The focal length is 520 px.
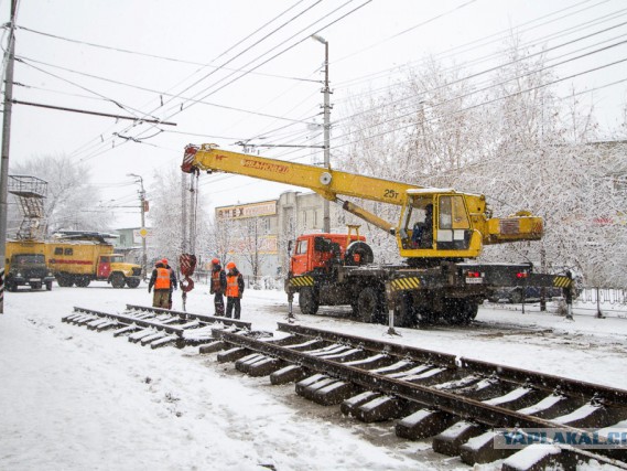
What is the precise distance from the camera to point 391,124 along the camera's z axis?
2492cm

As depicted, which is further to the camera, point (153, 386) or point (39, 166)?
point (39, 166)

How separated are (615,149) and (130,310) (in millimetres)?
16668

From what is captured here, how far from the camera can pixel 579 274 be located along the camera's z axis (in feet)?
58.6

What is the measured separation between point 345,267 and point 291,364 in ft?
25.9

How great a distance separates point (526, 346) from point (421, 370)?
470cm

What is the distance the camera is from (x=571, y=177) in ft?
58.4

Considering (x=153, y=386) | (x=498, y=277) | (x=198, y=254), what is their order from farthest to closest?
(x=198, y=254)
(x=498, y=277)
(x=153, y=386)

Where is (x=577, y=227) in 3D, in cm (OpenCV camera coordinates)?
(906, -26, 1751)

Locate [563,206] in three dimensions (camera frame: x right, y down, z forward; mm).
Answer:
(8594, -984, 17572)

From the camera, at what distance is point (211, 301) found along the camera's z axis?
2239 cm

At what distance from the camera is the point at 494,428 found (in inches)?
183

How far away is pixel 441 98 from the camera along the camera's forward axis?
23575 mm

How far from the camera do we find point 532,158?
59.9ft

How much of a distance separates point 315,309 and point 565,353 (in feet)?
30.3

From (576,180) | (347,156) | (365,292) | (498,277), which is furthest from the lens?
(347,156)

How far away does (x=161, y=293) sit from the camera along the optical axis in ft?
50.7

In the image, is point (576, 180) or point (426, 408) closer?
point (426, 408)

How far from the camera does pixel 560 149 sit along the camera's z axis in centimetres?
1805

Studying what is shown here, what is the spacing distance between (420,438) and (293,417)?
1390mm

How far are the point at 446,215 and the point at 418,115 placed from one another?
11977 mm

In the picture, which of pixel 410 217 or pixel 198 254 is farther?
pixel 198 254

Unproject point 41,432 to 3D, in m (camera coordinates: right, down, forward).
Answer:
(-2.53, 1.83, 4.89)
